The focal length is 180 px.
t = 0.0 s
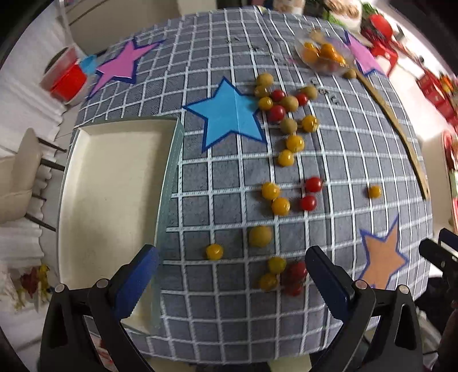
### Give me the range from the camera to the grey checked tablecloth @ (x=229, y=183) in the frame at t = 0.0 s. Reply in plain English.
Around 8.9 inches.

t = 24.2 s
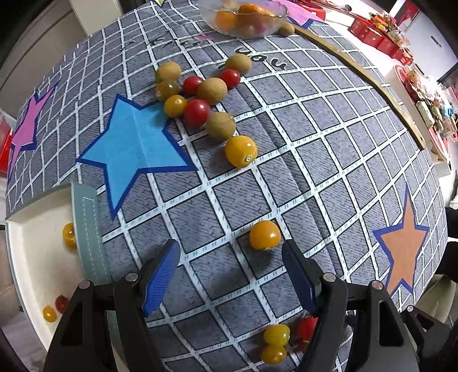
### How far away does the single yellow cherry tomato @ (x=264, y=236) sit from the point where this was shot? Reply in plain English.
4.5 inches, roughly.

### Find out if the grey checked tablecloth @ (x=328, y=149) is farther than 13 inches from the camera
No

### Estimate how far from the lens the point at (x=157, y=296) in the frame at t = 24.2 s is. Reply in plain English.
I'd estimate 2.9 inches.

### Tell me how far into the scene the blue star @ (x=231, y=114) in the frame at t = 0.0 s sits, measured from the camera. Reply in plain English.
9.4 inches.

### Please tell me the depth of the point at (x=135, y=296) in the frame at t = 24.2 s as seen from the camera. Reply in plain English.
Roughly 2.4 inches.

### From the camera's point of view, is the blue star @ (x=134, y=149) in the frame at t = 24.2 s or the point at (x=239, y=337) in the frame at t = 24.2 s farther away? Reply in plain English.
Probably the blue star @ (x=134, y=149) in the frame at t = 24.2 s.

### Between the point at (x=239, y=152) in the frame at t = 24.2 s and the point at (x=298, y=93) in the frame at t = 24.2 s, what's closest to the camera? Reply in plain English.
The point at (x=239, y=152) in the frame at t = 24.2 s is closest.

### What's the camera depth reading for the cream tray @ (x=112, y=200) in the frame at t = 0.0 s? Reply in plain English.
That's 9.0 inches.

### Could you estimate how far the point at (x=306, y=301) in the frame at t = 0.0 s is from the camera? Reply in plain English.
7.8 inches.

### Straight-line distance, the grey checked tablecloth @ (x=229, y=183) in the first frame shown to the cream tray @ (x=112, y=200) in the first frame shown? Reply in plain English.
7.2 inches or so.

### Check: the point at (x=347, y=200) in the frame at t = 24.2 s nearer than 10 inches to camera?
Yes

